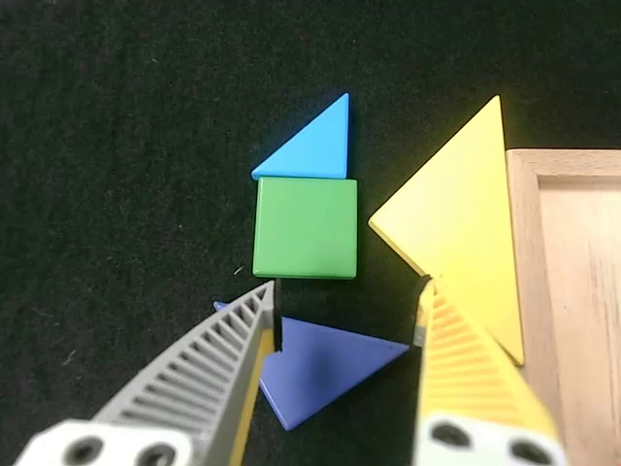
What's the z-distance of the green square at x=306, y=228 from the camera? Use a full sentence.
The green square at x=306, y=228 appears at a camera distance of 6.0 in.
Which is nearest the camera out of the point at x=147, y=32 and the point at x=618, y=310? Use a full sentence.
Of the two, the point at x=147, y=32 and the point at x=618, y=310, the one nearest the camera is the point at x=618, y=310.
the depth at the dark blue triangle at x=325, y=369? Use a full sentence.
The estimated depth of the dark blue triangle at x=325, y=369 from the camera is 5.7 in.
Not the pixel distance, the real one: how far is the green square at x=306, y=228 from the dark blue triangle at x=325, y=369? Use a full sentence.
The direct distance between the green square at x=306, y=228 and the dark blue triangle at x=325, y=369 works out to 1.9 in.
Estimate the camera's range to the point at x=135, y=266. Use a full sentence.
The depth of the point at x=135, y=266 is 6.5 in.
